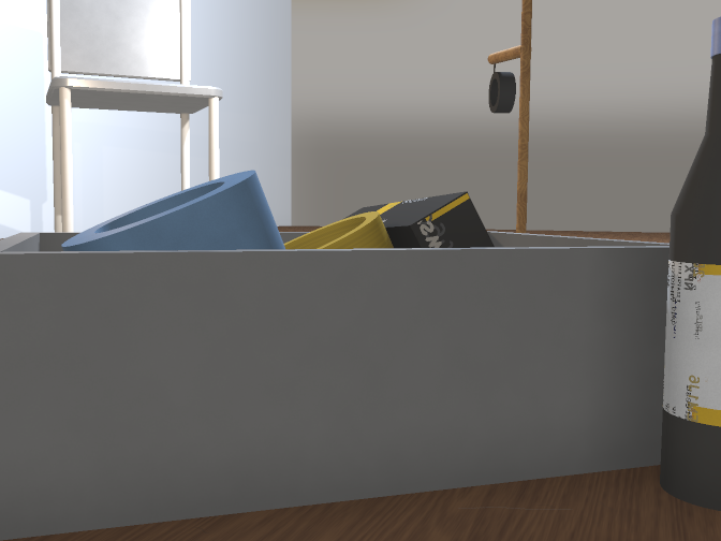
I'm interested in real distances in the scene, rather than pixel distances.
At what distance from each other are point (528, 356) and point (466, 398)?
0.040 meters

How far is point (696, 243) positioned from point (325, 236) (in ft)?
0.707

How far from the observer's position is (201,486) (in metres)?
0.350

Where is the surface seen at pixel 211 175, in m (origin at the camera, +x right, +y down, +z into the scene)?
(-0.405, -0.259, 2.120)

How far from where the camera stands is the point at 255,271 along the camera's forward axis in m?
0.350

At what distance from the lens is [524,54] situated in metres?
0.807

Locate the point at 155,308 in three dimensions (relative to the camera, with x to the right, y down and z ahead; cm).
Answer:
(-8.9, 1.7, 33.7)

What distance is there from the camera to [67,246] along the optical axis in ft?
1.314

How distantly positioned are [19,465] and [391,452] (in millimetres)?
166

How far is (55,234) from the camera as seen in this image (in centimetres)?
55.2

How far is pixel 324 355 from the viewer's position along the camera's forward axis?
36.4 centimetres

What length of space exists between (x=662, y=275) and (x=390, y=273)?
0.157 meters

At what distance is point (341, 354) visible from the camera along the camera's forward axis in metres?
0.366

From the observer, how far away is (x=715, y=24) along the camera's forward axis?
37.3 cm

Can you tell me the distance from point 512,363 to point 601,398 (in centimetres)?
5.8

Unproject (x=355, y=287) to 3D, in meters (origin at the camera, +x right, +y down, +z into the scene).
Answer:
(-0.002, 0.008, 0.366)

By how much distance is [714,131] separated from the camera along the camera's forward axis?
0.373 m
